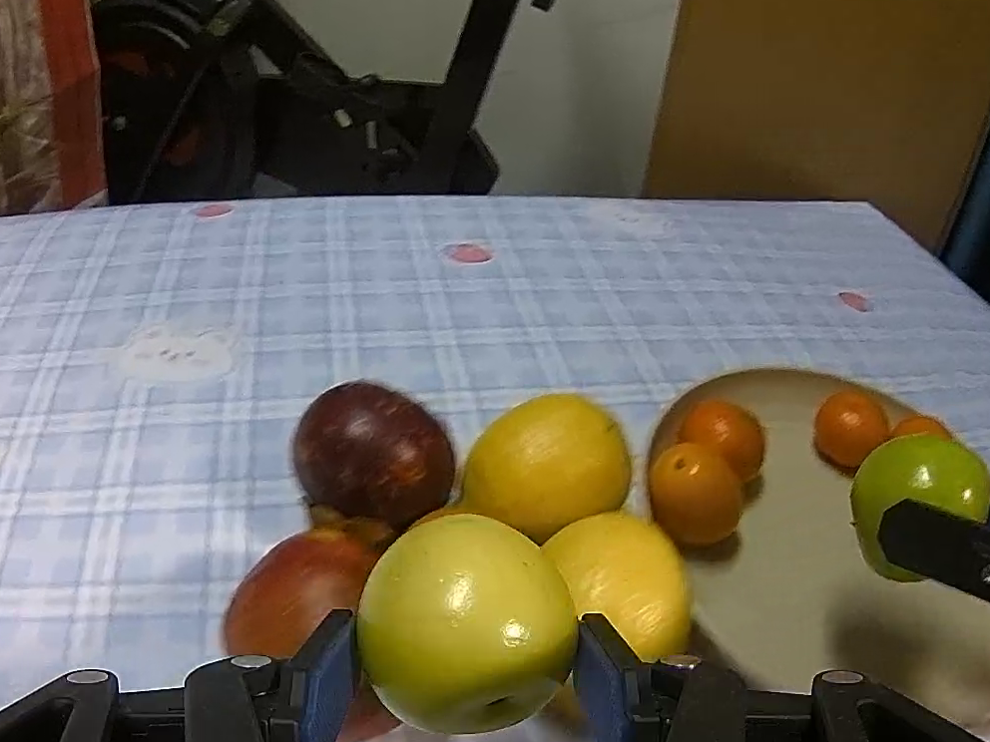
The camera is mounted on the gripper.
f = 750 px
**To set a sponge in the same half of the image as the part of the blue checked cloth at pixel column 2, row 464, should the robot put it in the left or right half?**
left

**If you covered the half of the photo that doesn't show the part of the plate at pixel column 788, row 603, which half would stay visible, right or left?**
right

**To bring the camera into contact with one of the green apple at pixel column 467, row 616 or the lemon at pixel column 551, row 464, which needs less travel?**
the green apple

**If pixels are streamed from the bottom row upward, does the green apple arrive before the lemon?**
yes

